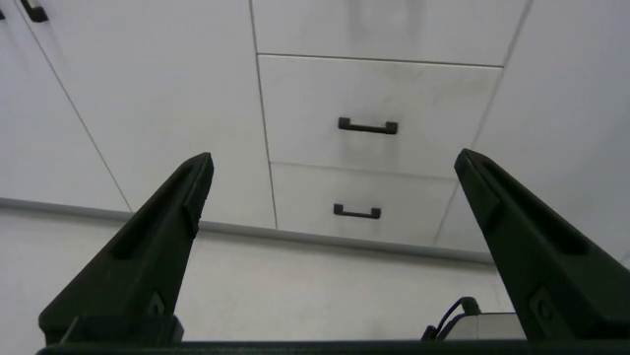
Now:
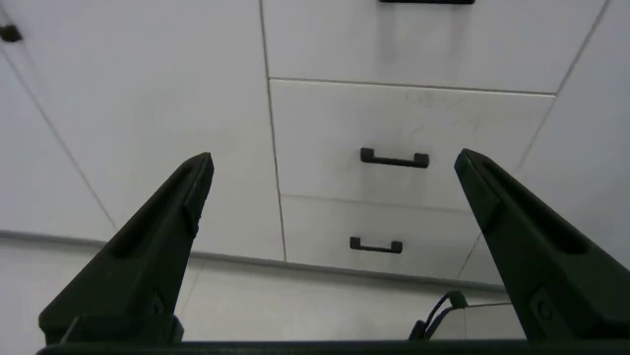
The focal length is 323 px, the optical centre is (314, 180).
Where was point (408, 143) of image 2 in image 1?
[379, 112]
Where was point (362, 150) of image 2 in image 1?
[340, 119]
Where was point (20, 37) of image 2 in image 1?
[46, 18]
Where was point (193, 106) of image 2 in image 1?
[193, 80]
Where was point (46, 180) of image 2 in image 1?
[63, 151]
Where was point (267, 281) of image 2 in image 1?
[260, 250]
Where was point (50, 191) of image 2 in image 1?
[66, 162]
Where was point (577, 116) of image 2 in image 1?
[523, 86]
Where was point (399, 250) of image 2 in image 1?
[377, 216]
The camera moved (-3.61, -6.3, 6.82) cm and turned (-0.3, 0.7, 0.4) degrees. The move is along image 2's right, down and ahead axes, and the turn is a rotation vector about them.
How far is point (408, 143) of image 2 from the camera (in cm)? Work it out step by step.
In image 1: (379, 112)
Lens distortion: small
With the camera's turn undone = (379, 112) rotated by (0.3, -0.7, -0.4) degrees = (374, 110)
Parallax in x = 374 - 408 = -34 px
Pixels from centre = 374 - 314 = 60 px
Depth = (focal length * move right - pixels from centre * move ahead) / parallax = (323 * (-3.61) - 60 * 6.82) / (-34) = (-1166.03 - 409.2) / (-34) = -1575.23 / (-34) = 46.3 cm
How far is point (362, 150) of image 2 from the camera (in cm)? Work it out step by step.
In image 1: (340, 119)
Lens distortion: small
With the camera's turn undone = (340, 119) rotated by (0.3, -0.7, -0.4) degrees = (336, 117)
Parallax in y = 117 - 150 = -33 px
Pixels from centre = 117 - 180 = -63 px
Depth = (focal length * move down - pixels from centre * move ahead) / parallax = (323 * (-6.3) - (-63) * 6.82) / (-33) = (-2034.9 - (-429.66)) / (-33) = -1605.24 / (-33) = 48.6 cm
